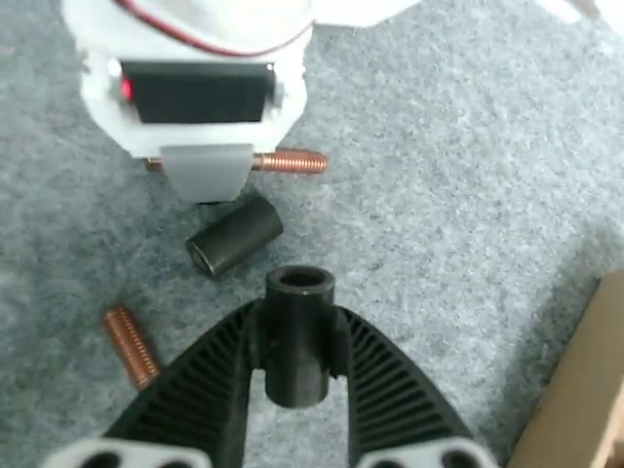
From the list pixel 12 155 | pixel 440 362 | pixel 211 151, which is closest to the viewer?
pixel 211 151

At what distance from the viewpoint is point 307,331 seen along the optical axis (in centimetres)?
11.6

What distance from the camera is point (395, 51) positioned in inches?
9.36

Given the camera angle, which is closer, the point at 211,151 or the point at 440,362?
the point at 211,151

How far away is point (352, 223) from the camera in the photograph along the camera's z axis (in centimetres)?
19.6

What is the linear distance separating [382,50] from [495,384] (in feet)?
0.574

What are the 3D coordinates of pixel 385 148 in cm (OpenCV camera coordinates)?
(3.1, -4.2, 21.5)

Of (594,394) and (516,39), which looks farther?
(516,39)

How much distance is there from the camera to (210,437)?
0.079 m

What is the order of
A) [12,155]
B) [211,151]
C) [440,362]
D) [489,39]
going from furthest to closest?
[489,39], [440,362], [12,155], [211,151]

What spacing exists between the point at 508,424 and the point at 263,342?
13.2 centimetres

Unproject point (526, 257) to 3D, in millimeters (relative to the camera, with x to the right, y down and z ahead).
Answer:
(103, 12, 225)

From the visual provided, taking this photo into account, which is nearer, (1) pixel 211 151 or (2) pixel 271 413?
(1) pixel 211 151

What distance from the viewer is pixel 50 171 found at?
0.159m

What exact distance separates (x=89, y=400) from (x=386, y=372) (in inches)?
4.05

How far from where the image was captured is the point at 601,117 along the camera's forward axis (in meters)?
0.284

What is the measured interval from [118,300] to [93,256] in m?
0.018

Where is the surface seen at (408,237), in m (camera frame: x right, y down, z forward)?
(0.039, 0.001, 0.204)

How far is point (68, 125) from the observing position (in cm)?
16.6

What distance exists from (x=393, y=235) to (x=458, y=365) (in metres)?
0.063

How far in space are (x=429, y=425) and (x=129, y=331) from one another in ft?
0.356

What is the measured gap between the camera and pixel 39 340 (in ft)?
0.467

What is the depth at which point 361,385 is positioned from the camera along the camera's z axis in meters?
0.094
